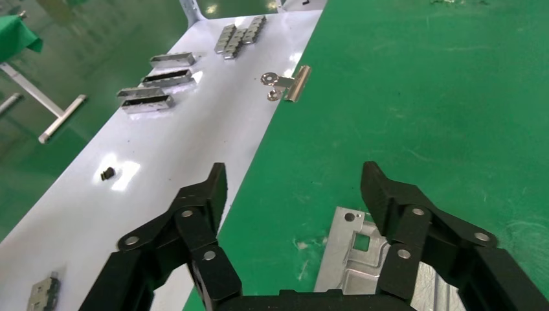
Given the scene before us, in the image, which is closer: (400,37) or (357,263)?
(357,263)

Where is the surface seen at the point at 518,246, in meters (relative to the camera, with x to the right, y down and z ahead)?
(0.186, 0.067, 0.214)

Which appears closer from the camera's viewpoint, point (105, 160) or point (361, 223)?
point (361, 223)

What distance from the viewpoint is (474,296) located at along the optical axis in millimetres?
93

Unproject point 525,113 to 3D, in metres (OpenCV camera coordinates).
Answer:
(0.253, -0.046, 0.283)

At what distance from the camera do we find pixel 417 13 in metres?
0.429

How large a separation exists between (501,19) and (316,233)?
391mm

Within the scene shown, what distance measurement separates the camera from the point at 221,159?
492mm

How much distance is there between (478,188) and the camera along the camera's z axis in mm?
247

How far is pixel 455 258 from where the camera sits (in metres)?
0.103

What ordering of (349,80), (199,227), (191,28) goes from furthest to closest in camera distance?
(191,28), (349,80), (199,227)

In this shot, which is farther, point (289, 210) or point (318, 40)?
point (318, 40)

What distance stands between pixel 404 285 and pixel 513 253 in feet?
0.655

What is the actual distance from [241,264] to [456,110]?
0.904 ft

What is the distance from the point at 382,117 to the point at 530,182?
0.143m

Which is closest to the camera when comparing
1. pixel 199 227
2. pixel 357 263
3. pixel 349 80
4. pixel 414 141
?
pixel 199 227

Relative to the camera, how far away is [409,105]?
0.322 metres

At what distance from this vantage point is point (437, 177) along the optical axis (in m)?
0.262

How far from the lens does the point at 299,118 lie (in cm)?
34.8

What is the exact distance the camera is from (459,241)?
100 mm

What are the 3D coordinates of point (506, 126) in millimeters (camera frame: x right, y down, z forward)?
(231, -32, 278)

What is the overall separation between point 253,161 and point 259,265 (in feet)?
0.386

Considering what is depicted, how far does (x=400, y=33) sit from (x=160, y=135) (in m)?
0.466
